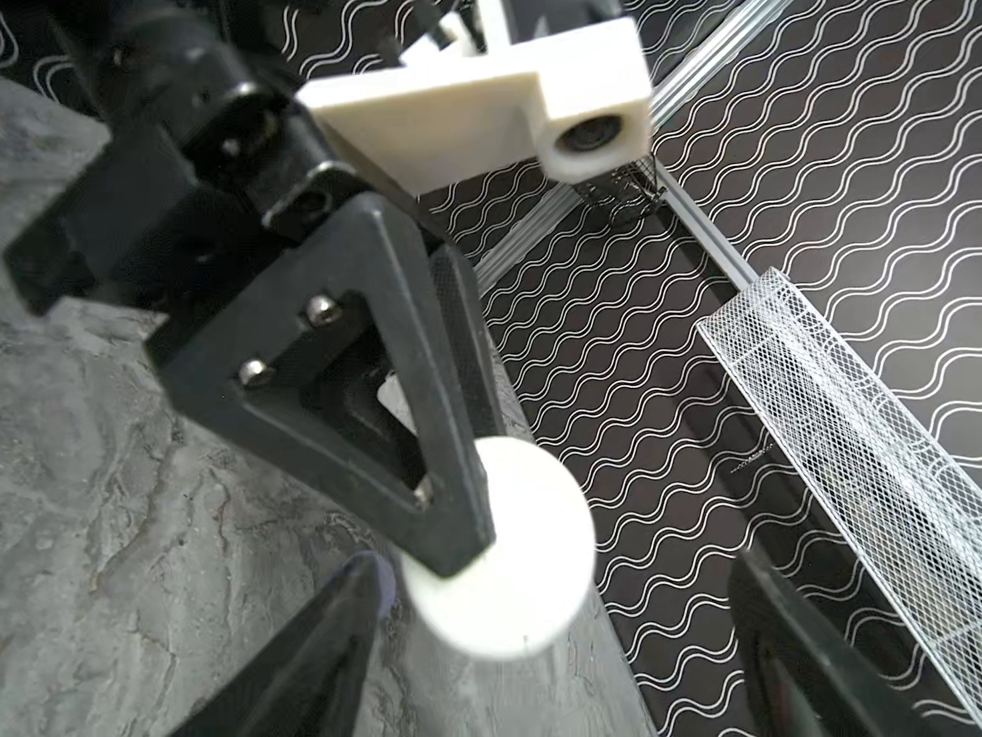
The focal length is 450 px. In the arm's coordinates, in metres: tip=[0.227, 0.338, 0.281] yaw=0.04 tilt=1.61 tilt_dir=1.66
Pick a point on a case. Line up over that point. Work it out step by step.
Case: pixel (514, 561)
Where the gripper would land: (490, 621)
Offset right in the picture ~ -0.003 m
Offset up in the picture ~ 0.008 m
Picture right, in the arm's axes = (cos(yaw), sin(yaw)) = (cos(0.04), sin(0.04)) = (0.999, 0.040)
Picture up, in the arm's axes = (-sin(yaw), cos(yaw)) = (-0.040, 0.999)
Move = offset right * picture right + offset up * picture up = -0.003 * (0.999, 0.040) + 0.008 * (-0.040, 0.999) = (-0.003, 0.008) m
Target = tip + move = (0.227, 0.338) + (-0.003, 0.008) = (0.224, 0.346) m
Distance to move = sqrt((-0.003)**2 + 0.008**2) = 0.009 m
Lined up before the move (within 0.02 m)? 0.009 < 0.02, so yes
